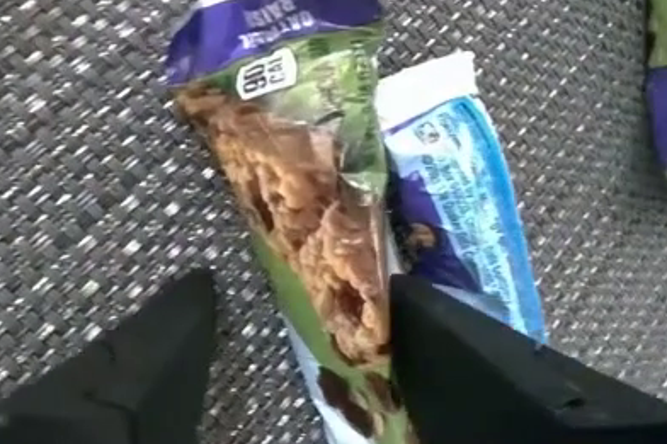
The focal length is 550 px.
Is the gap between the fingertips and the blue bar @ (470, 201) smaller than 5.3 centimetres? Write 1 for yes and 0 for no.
1
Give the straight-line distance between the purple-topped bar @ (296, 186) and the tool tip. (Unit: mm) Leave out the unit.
31
